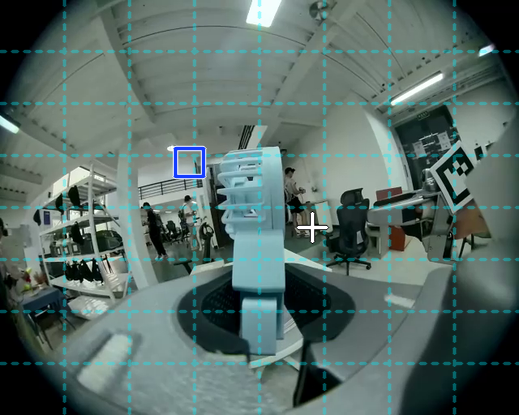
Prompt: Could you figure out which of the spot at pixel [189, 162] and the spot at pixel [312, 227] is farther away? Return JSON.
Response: {"estimate": "spot at pixel [189, 162]"}

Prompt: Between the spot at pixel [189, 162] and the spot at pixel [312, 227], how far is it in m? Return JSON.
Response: {"estimate_m": 6.78}

